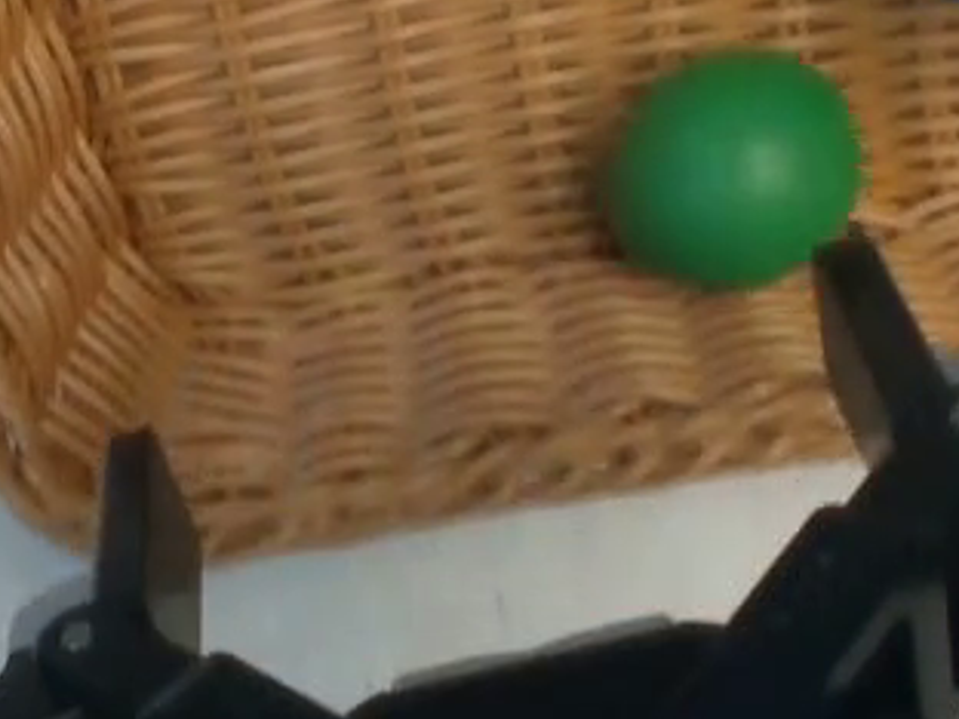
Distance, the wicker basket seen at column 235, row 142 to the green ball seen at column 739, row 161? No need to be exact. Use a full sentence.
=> Going straight from the wicker basket seen at column 235, row 142 to the green ball seen at column 739, row 161 covers 4 inches.
